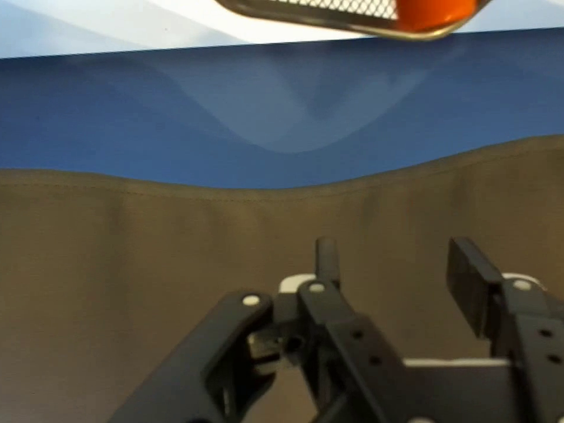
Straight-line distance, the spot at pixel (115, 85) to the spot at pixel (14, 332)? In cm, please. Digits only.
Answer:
22.2
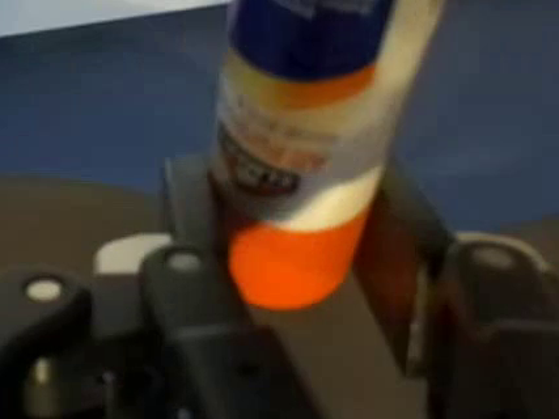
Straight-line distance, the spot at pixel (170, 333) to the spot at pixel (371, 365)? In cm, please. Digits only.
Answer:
18.4
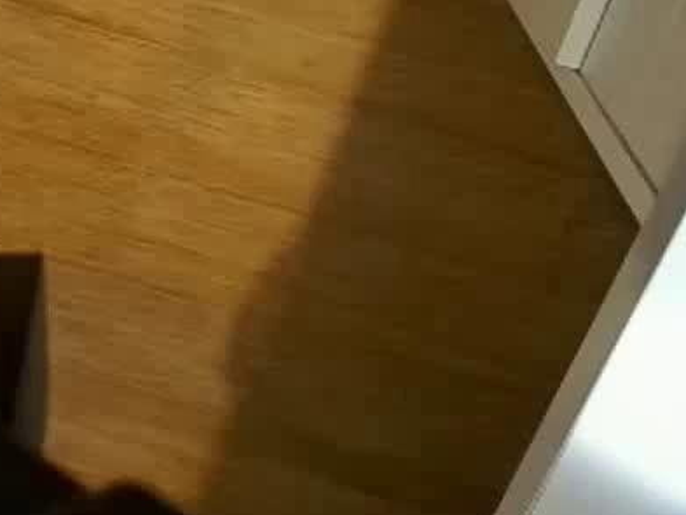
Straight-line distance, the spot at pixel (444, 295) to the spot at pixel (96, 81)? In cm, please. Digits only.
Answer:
41.9
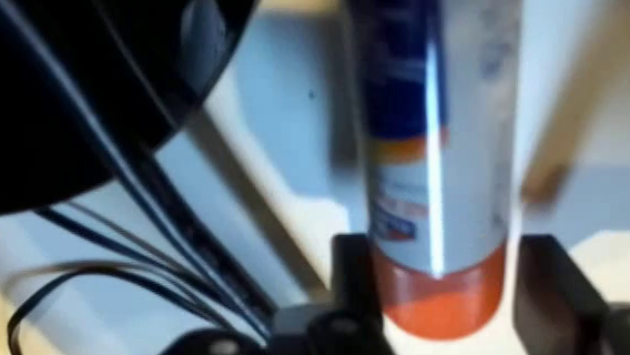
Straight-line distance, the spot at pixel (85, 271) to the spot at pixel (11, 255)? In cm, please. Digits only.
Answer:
1.9
